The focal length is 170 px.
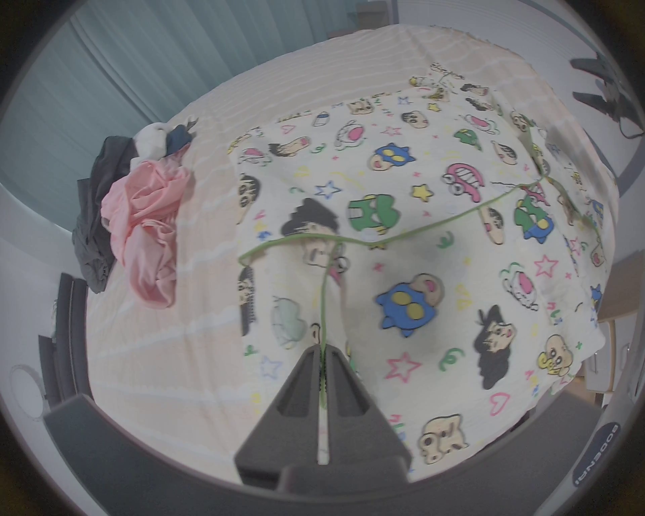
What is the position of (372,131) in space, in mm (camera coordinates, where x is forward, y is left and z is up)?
(192, -66, 165)

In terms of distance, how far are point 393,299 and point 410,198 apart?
0.315ft

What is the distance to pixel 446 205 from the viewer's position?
0.453 ft

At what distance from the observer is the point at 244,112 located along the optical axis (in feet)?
1.037

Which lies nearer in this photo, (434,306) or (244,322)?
(434,306)

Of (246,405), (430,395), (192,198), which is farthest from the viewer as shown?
(192,198)

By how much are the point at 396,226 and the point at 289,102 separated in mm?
348

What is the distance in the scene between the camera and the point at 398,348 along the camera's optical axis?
0.375 feet

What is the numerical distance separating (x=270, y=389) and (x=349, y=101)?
38.6 centimetres

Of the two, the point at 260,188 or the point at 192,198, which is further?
the point at 192,198

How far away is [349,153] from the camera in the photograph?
186 mm

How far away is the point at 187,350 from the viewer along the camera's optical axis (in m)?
0.154

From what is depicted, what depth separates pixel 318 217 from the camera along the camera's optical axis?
13.9cm

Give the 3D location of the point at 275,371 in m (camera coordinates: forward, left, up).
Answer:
(0.129, 0.040, -0.096)

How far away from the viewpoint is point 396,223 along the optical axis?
0.145 m

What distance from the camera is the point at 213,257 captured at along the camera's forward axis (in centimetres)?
18.5

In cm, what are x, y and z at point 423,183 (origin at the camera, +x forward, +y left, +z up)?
(15.1, -10.2, 7.5)

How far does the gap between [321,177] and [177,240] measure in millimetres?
221

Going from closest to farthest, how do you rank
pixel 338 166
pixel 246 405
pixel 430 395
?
pixel 430 395 < pixel 246 405 < pixel 338 166

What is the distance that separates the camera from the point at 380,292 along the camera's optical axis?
13.1cm

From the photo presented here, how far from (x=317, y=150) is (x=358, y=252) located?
0.146 metres

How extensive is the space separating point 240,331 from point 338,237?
12.6 centimetres

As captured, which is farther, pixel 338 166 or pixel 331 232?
pixel 338 166
